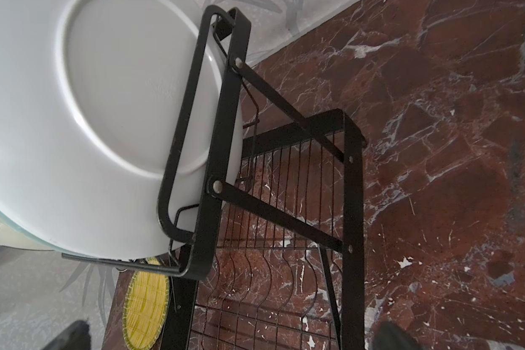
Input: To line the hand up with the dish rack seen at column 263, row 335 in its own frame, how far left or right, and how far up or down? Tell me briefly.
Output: The gripper should go 1.7 inches right and 11.2 inches down.
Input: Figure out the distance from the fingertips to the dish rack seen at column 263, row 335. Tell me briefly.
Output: 13.8 inches in a straight line.
